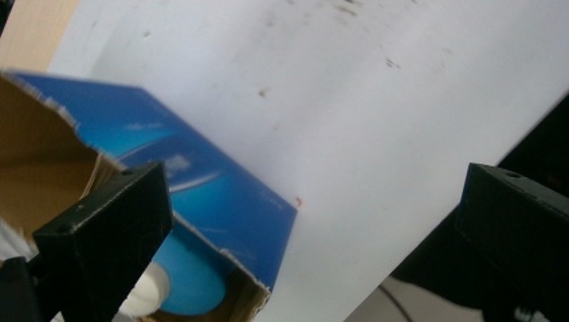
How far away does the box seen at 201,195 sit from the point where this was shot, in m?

0.239

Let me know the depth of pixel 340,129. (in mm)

332

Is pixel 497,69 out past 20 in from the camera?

no

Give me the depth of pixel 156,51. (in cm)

34.4

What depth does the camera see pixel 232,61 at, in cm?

33.5

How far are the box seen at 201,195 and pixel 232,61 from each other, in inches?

6.8

